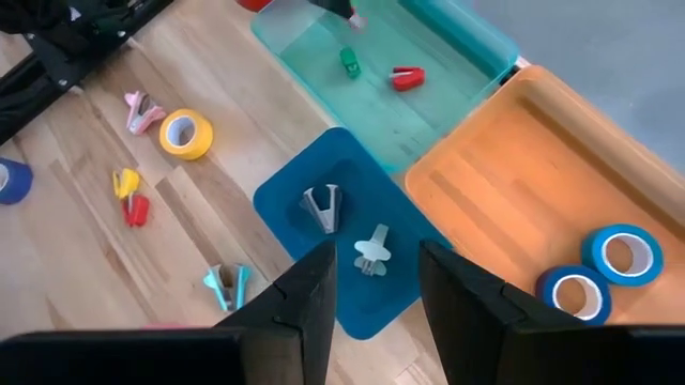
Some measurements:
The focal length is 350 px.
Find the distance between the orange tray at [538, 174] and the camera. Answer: About 15.2 in.
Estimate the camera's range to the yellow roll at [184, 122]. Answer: 17.8 in.
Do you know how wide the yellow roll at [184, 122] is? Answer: My estimate is 2.7 in.
